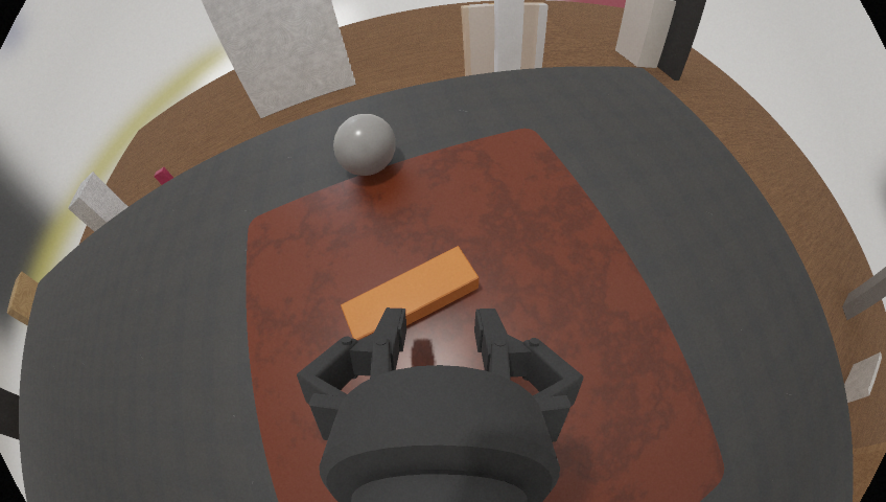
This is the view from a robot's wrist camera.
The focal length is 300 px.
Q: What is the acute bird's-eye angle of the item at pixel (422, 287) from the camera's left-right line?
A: about 28°
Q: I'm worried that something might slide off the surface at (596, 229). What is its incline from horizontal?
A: about 0°
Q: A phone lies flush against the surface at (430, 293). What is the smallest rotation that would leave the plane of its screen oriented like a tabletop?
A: about 0°
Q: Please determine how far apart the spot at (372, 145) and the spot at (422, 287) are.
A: about 0.124 metres
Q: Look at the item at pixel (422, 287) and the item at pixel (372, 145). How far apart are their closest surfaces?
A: about 0.102 metres
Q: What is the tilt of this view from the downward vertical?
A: about 30°
